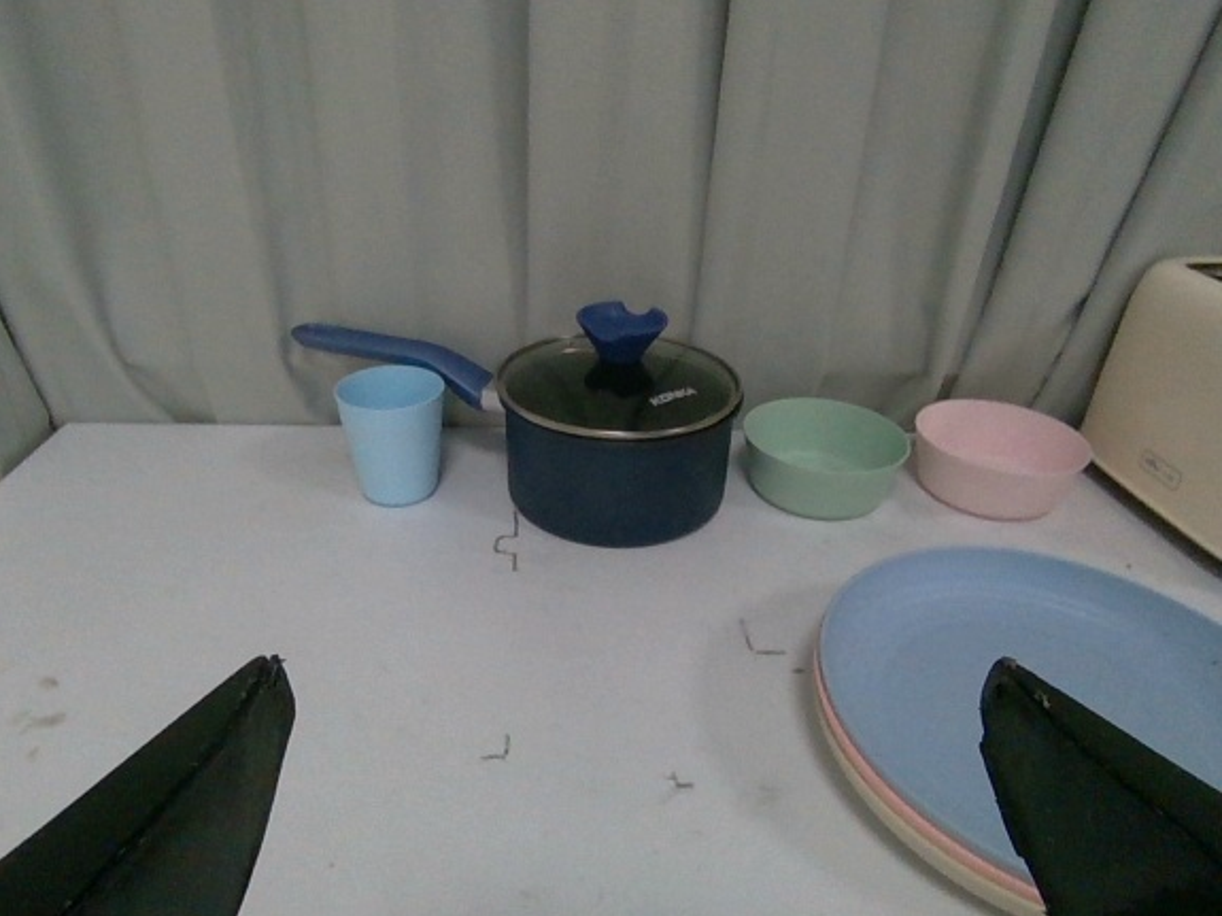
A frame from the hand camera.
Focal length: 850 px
A gripper closing on the green bowl at (842,440) needs an opening of about 4.3 inches.
The real-world distance between the green bowl at (842,440) and the pink bowl at (993,472) is approximately 4.4 inches.
Measured from the camera, the farther of the blue plate at (917,628) and the pink bowl at (993,472) is the pink bowl.
